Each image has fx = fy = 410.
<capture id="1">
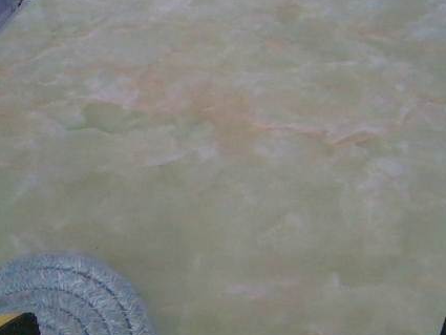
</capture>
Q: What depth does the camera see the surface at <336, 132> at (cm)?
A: 23.1
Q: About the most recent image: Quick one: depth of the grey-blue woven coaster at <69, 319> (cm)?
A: 16.6
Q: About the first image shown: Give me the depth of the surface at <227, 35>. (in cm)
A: 30.6
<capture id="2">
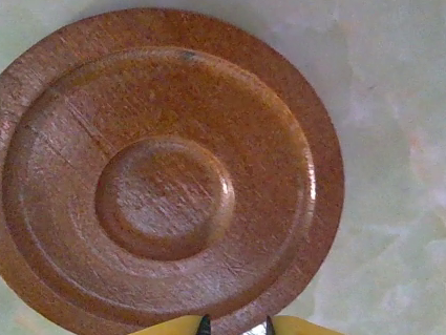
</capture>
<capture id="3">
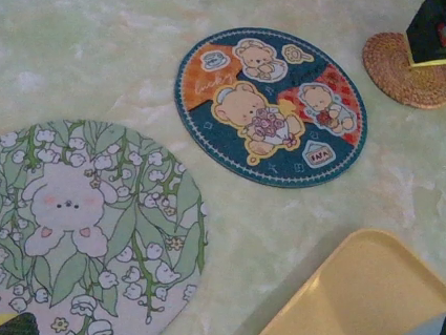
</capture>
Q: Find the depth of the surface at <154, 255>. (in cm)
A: 28.2
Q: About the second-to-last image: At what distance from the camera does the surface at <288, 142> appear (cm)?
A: 12.0
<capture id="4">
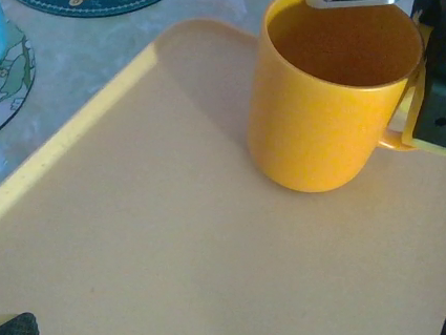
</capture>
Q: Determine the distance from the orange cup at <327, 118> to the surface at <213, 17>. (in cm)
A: 20.8
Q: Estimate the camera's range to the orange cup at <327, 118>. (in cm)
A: 19.5
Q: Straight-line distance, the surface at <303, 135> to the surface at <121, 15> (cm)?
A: 22.8
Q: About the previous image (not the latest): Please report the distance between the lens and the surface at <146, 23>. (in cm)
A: 39.6
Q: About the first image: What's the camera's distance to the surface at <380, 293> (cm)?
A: 16.6
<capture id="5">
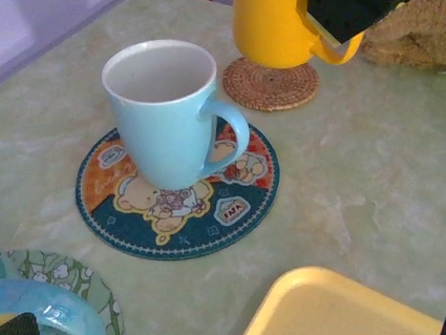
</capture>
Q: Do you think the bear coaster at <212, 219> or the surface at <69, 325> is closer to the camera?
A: surface at <69, 325>
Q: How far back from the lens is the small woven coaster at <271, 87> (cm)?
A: 45.4
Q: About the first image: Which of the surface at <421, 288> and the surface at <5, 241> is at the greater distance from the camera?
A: surface at <5, 241>
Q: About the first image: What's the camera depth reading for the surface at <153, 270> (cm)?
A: 18.0
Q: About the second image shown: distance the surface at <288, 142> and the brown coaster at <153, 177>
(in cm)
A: 4.1
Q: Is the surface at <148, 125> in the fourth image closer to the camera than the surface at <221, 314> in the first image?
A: No.
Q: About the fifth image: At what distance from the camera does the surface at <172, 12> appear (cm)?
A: 59.0
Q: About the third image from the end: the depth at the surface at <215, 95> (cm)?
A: 36.8
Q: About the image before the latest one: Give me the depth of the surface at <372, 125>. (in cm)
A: 20.0
